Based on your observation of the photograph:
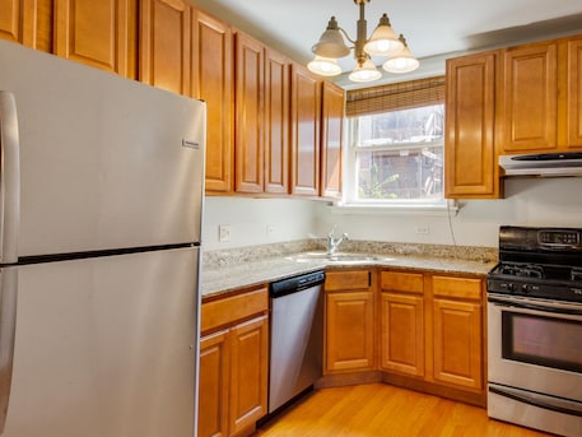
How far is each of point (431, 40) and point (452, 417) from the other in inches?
102

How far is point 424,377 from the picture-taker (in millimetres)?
2738

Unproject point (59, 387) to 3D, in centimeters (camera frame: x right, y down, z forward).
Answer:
(-67, 50, 126)

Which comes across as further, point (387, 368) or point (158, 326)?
point (387, 368)

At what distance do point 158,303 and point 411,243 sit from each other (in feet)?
7.80

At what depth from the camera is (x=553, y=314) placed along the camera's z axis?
222cm

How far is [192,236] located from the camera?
1663 millimetres

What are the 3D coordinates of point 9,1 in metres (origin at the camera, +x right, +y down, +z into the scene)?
(-0.99, -0.76, 1.54)

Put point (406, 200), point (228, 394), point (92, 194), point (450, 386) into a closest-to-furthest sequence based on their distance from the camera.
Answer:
point (92, 194) < point (228, 394) < point (450, 386) < point (406, 200)

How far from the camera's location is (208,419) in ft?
6.49

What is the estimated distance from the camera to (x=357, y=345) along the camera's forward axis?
290 centimetres

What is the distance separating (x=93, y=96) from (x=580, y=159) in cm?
260

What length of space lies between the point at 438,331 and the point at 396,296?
0.36m

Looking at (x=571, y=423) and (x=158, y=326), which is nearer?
(x=158, y=326)

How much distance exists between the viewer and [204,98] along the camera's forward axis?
2.26 m

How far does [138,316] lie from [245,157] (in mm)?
1284

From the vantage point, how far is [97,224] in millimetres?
1333

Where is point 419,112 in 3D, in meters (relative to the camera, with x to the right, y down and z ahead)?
(1.10, -0.90, 3.43)

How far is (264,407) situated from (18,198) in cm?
175

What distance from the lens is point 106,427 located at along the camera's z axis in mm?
1395

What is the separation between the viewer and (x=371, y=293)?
292 centimetres

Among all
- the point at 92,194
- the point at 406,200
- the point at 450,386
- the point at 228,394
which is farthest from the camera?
the point at 406,200

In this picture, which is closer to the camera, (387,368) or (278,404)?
(278,404)
